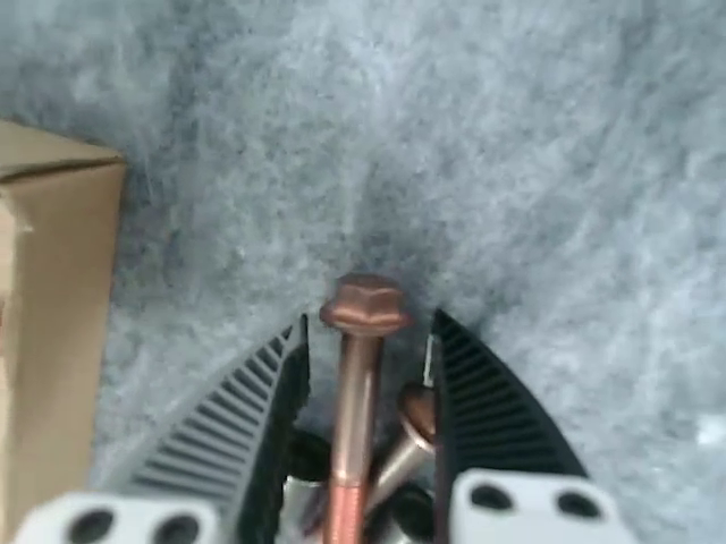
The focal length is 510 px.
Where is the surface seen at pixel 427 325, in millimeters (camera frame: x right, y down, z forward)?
(15, 12, 120)

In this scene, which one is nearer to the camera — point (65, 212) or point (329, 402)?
point (65, 212)

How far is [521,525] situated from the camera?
0.229 feet

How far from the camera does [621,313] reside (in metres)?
0.112

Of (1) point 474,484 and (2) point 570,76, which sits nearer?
(1) point 474,484

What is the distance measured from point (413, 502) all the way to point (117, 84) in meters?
0.121

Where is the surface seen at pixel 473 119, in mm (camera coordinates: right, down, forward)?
(22, -31, 102)

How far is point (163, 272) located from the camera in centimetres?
12.3

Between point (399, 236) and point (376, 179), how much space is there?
0.013m

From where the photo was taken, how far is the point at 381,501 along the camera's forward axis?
0.428 ft

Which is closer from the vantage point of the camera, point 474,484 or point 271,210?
point 474,484

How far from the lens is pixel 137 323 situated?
0.128 m

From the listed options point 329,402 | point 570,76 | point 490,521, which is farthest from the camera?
point 329,402

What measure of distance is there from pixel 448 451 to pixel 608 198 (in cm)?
6.0

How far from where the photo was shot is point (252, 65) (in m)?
0.105

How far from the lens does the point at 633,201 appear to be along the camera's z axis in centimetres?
10.3

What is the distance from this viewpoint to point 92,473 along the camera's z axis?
146 millimetres

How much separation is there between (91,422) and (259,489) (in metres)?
0.077

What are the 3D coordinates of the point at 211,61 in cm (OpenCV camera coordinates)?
(-3.1, -4.4, 10.6)

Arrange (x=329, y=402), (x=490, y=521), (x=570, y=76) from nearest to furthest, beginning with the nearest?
(x=490, y=521) → (x=570, y=76) → (x=329, y=402)

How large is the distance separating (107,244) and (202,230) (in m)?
0.022

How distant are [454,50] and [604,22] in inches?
1.08

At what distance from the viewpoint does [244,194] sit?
0.375 feet
